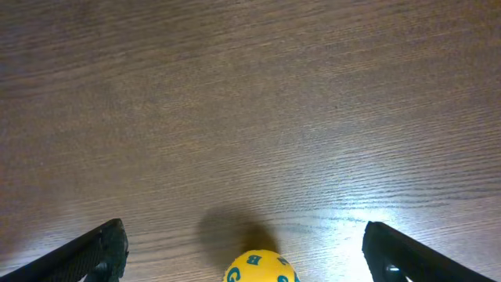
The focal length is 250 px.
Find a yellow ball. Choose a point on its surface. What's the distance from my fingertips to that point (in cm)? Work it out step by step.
Where the fingertips would meet: pixel (247, 233), depth: about 9.5 cm
Yellow ball: pixel (260, 266), depth: about 19.3 cm
Forward = object depth - fingertip depth = 19.3 - 9.5 = 9.8 cm
Right of the fingertips: about 0.9 cm
Down from the fingertips: about 6.2 cm
Total distance = sqrt(forward^2 + right^2 + down^2) = sqrt(9.8^2 + 0.9^2 + 6.2^2) = 11.6 cm
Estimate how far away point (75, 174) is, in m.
0.222
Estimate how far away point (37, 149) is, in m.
0.218
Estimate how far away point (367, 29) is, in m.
0.202
